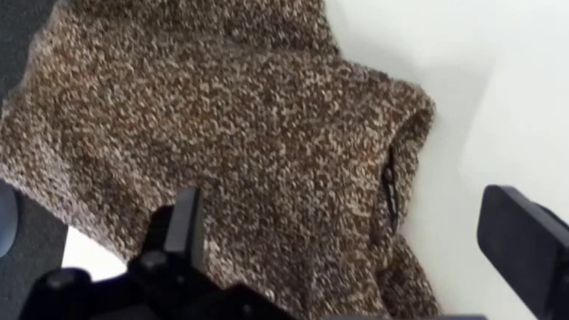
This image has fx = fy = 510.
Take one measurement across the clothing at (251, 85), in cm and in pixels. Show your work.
True size: about 31.3 cm
Edges: (50, 17), (421, 144)
Size in the image = sqrt((421 - 50)^2 + (144 - 17)^2) = 392 px
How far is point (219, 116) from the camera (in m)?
0.363
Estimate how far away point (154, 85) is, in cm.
37.1
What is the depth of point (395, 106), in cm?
32.6
